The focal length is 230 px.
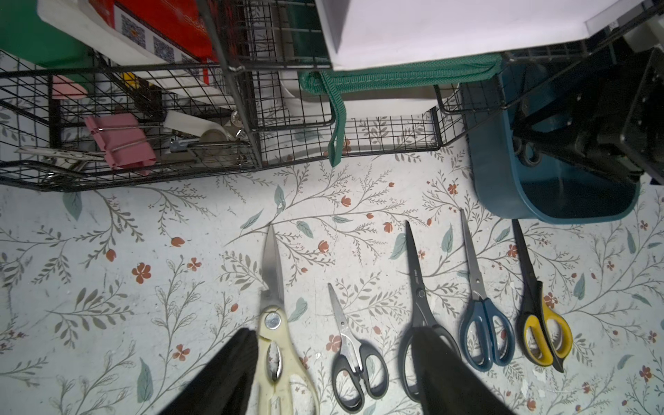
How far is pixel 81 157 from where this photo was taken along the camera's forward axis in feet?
0.66

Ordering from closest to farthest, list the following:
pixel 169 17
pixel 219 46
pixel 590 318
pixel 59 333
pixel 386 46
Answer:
pixel 219 46 < pixel 386 46 < pixel 169 17 < pixel 59 333 < pixel 590 318

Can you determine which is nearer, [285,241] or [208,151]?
[208,151]

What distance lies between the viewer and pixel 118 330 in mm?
211

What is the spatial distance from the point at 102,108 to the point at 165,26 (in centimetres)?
12.1

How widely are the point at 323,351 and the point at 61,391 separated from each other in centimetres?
22.7

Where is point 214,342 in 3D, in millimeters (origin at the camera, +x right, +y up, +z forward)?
(-112, -122, 222)

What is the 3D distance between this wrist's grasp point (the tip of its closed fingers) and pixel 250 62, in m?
0.12

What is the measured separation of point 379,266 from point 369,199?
0.07 m

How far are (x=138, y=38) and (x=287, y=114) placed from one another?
5.16 inches

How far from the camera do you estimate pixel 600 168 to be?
0.21 meters

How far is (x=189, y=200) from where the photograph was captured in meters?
0.23

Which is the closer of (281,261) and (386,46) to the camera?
(386,46)

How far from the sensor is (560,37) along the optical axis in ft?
0.46

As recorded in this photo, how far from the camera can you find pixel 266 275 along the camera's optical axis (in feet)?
0.77

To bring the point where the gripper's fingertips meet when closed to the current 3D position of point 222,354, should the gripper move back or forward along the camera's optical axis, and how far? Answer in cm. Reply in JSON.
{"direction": "back", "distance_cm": 1.8}

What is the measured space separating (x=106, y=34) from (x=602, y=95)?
0.36m

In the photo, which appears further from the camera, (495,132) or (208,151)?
(495,132)

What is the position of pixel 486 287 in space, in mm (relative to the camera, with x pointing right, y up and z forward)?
(188, -91, 282)

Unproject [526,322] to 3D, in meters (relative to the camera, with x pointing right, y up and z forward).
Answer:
(0.231, -0.128, 0.275)

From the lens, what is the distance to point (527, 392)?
274mm

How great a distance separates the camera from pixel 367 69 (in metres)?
0.17

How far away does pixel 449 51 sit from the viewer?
12.6 cm

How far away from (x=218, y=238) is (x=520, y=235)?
0.36m

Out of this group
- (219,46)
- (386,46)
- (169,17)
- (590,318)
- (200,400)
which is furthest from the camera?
(590,318)

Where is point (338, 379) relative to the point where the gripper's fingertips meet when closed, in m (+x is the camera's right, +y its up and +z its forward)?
(0.007, -0.115, 0.143)

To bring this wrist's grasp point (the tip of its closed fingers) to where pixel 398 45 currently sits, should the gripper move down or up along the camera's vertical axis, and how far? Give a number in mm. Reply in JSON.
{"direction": "up", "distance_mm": 125}
